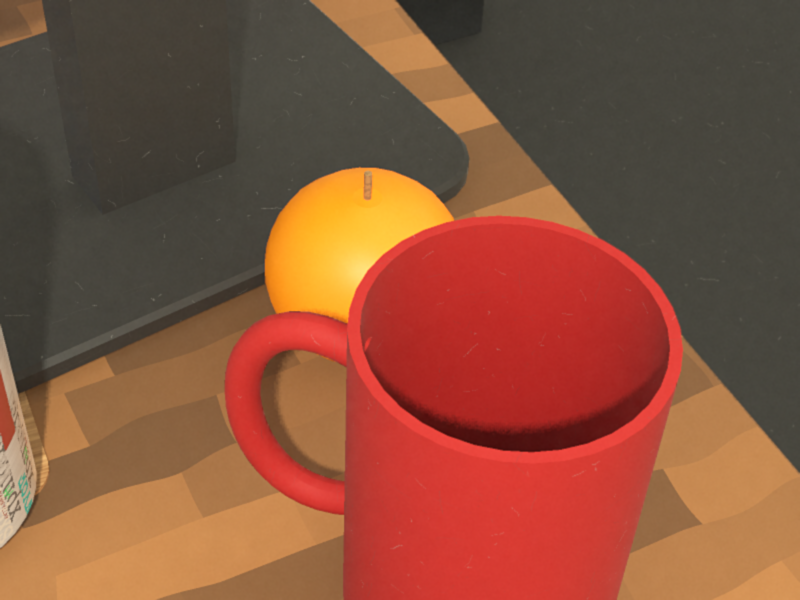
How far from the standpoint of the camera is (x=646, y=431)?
1.026ft

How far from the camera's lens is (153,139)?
1.613 feet

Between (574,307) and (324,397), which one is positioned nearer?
(574,307)

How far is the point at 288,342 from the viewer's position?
0.35 meters

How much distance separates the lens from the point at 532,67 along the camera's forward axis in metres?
2.13

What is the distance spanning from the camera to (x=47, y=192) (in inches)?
19.97

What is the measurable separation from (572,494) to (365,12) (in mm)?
350

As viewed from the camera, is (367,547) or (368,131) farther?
(368,131)

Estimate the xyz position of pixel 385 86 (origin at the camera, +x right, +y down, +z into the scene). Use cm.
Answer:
(-0.6, -8.6, 55.9)

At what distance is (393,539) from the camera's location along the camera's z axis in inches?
13.41

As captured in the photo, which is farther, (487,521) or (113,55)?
(113,55)

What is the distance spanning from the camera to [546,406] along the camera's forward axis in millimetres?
399

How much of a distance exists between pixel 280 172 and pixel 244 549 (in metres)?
0.16

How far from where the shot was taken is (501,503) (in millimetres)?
312

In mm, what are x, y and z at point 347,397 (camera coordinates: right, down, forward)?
(-13, 24, 339)

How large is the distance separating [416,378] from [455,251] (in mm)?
47

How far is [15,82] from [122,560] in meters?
0.23
